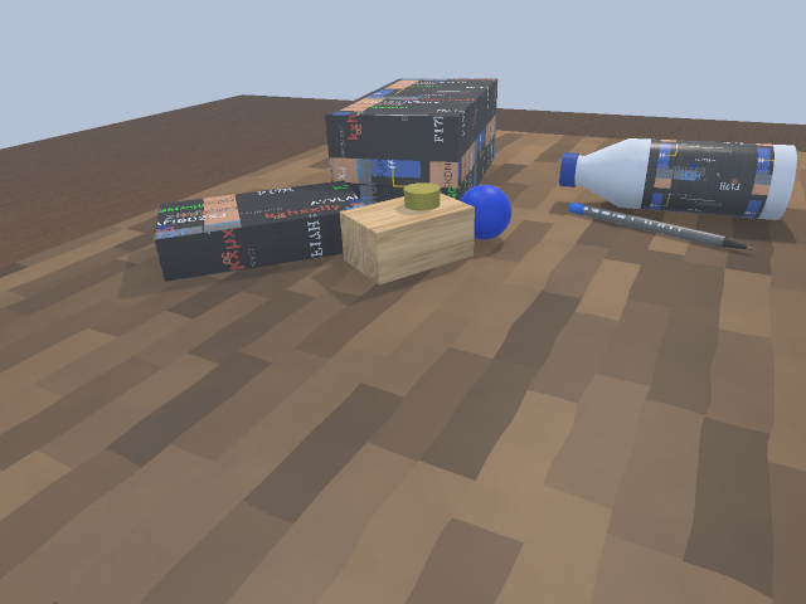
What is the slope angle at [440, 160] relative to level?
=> 90°
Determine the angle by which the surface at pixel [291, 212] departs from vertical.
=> 90°
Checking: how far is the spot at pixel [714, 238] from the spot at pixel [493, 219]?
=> 164 mm
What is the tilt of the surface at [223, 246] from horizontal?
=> 90°
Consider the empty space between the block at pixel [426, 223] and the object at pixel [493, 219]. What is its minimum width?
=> 7 mm
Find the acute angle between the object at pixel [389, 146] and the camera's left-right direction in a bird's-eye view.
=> 74°
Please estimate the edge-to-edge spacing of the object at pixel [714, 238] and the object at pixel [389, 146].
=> 91 mm
